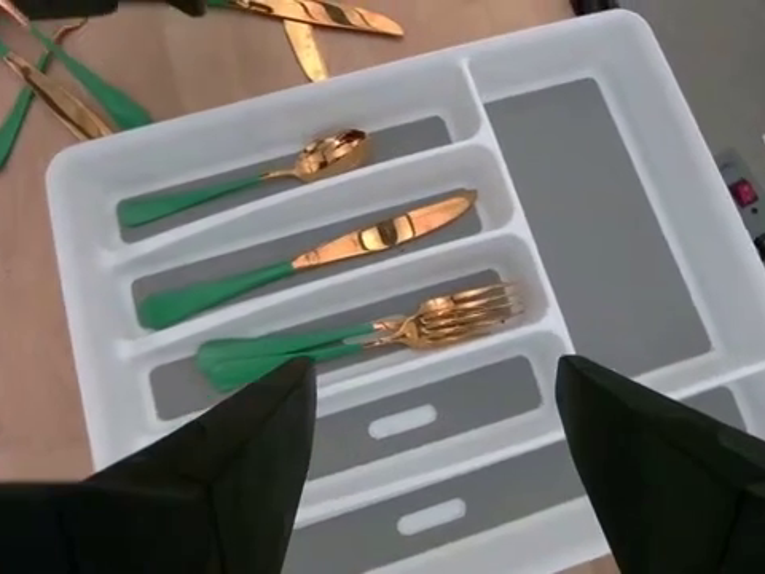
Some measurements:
Is the spoon at <168, 206> less than 0.7 m from the gripper's fingertips? Return a boolean.

true

Straight-line distance, gripper fingertips to the knife at <314, 257>? Give it in meters.

Around 0.239 m to the knife at <314, 257>.

